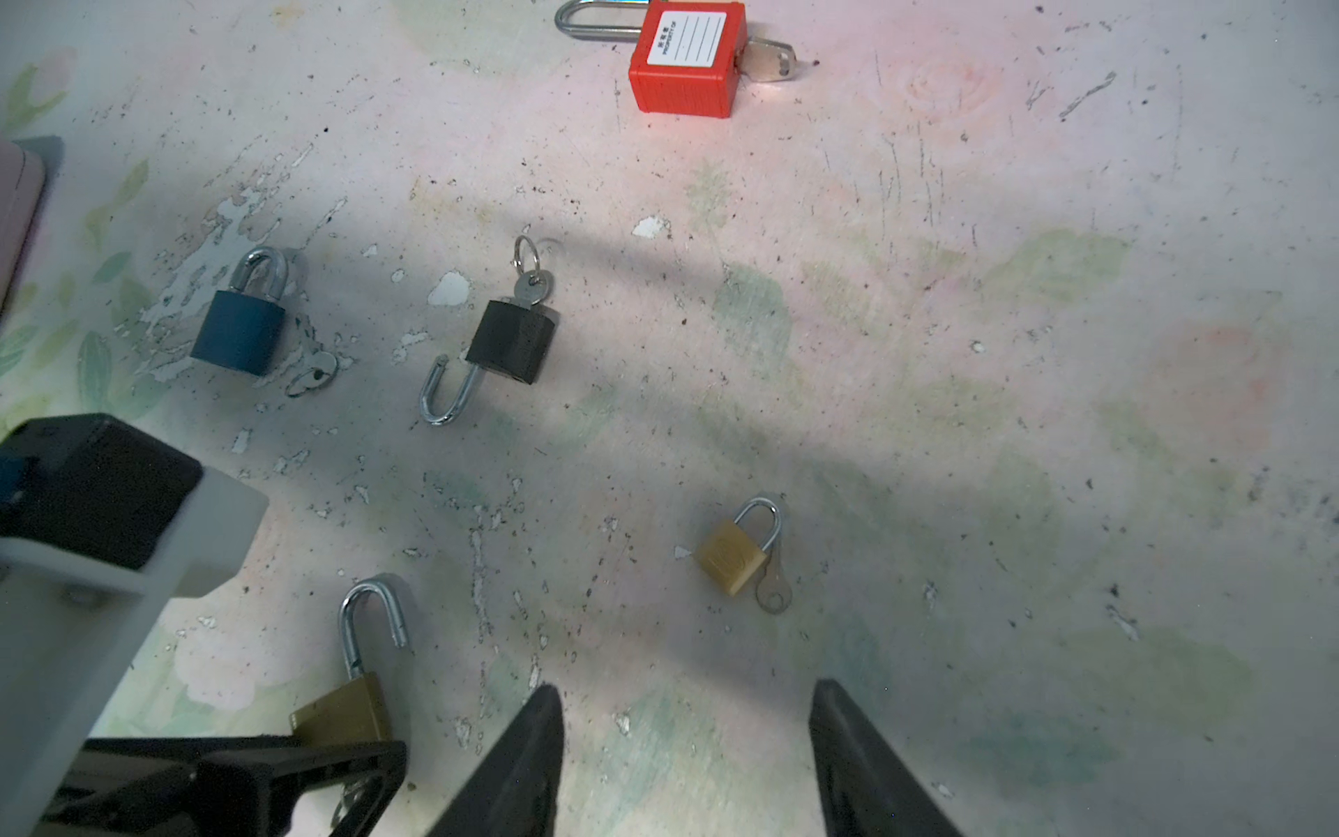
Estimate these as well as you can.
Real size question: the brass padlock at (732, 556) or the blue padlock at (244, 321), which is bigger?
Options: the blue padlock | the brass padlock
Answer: the blue padlock
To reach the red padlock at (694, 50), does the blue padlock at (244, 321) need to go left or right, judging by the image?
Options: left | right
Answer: right
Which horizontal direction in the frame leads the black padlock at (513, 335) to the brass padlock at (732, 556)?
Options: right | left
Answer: right
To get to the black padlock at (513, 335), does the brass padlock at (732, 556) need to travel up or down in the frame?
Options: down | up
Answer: up
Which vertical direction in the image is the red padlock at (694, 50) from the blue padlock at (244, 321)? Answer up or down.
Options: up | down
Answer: up
